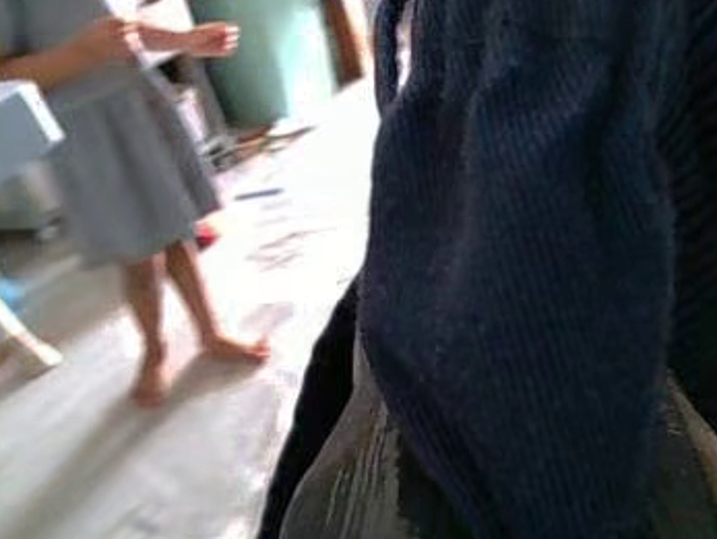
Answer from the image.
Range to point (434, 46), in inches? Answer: approx. 3.2 inches
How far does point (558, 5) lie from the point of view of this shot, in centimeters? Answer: approx. 7.6 centimeters
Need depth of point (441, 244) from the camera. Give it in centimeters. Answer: approx. 6.8 centimeters
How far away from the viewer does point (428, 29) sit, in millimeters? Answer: approx. 83 millimeters
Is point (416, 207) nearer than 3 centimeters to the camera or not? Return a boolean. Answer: false
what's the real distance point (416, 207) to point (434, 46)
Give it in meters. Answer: approx. 0.020 meters
